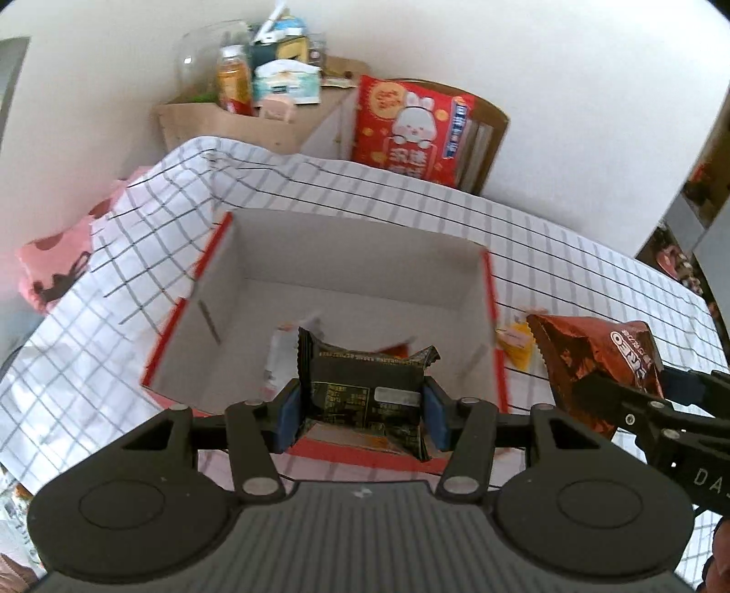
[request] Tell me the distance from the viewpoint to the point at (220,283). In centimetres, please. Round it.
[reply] 33 cm
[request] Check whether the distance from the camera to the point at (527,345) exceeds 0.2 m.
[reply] Yes
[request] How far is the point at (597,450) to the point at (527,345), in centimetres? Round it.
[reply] 32 cm
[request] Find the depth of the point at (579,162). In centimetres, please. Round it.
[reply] 95 cm
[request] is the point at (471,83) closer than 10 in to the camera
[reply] No
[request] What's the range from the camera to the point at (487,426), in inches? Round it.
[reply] 3 in
